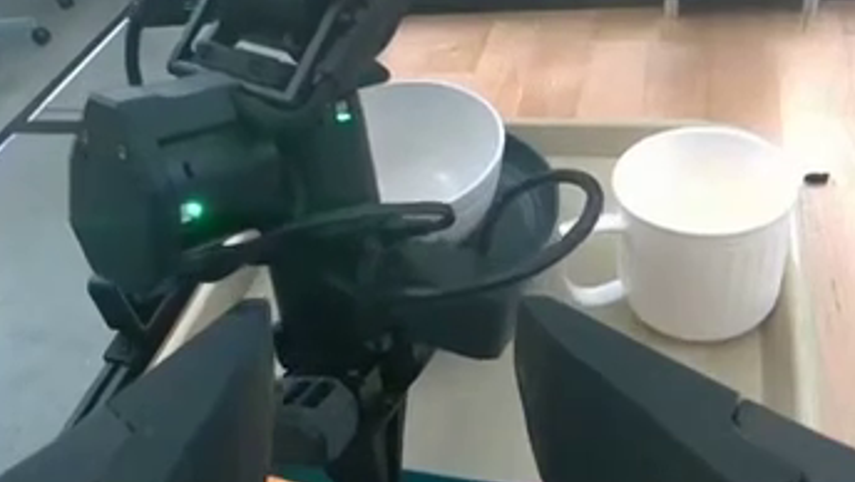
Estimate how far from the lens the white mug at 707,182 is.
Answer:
42.6 cm
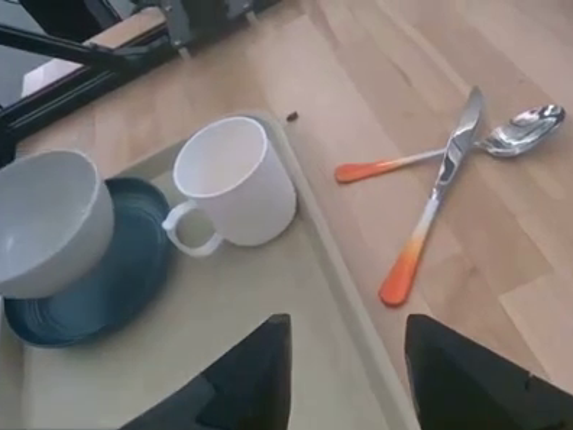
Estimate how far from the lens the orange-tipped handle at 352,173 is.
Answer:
45.2 cm
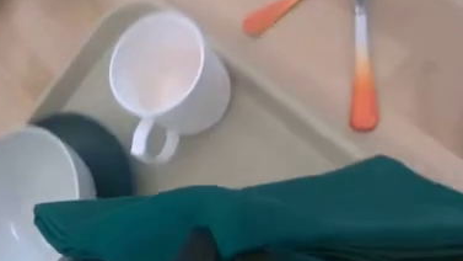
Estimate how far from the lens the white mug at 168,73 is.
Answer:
34.0 cm
